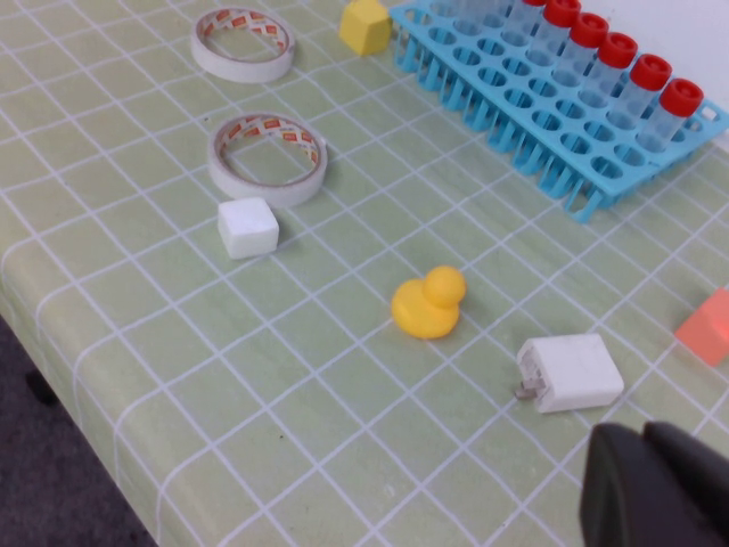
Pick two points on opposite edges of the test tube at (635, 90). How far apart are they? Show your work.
Actual size ~ 2.5 cm
Edges: (626, 84), (651, 100)
Size in the image = sqrt((651 - 626)**2 + (100 - 84)**2) = 30 px
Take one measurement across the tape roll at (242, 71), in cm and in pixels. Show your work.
Actual size ~ 9.1 cm
Edges: (191, 45), (294, 45)
Size in the image = 294 - 191 = 103 px
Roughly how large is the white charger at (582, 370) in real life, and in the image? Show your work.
Actual size ~ 5.9 cm
Edges: (523, 377), (615, 367)
Size in the image = sqrt((615 - 523)**2 + (377 - 367)**2) = 93 px
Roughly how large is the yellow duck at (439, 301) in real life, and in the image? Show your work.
Actual size ~ 5.3 cm
Edges: (395, 322), (466, 289)
Size in the image = sqrt((466 - 395)**2 + (322 - 289)**2) = 78 px
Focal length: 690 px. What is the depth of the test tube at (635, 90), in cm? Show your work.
Depth = focal length * actual size / size in the image = 690 * 2.5 / 30 = 57.5 cm
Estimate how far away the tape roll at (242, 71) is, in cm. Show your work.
Depth = focal length * actual size / size in the image = 690 * 9.1 / 103 = 61.0 cm
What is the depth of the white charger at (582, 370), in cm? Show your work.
Depth = focal length * actual size / size in the image = 690 * 5.9 / 93 = 43.8 cm
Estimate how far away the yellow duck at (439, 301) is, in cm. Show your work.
Depth = focal length * actual size / size in the image = 690 * 5.3 / 78 = 46.9 cm
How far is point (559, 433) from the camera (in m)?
0.451
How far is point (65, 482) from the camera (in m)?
1.085
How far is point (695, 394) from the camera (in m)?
0.497
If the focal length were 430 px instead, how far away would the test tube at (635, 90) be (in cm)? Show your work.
Depth = focal length * actual size / size in the image = 430 * 2.5 / 30 = 35.8 cm
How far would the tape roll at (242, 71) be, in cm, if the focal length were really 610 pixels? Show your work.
Depth = focal length * actual size / size in the image = 610 * 9.1 / 103 = 53.9 cm
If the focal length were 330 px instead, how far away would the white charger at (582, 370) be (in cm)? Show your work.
Depth = focal length * actual size / size in the image = 330 * 5.9 / 93 = 20.9 cm
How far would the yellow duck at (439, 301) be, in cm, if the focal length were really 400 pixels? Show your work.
Depth = focal length * actual size / size in the image = 400 * 5.3 / 78 = 27.2 cm
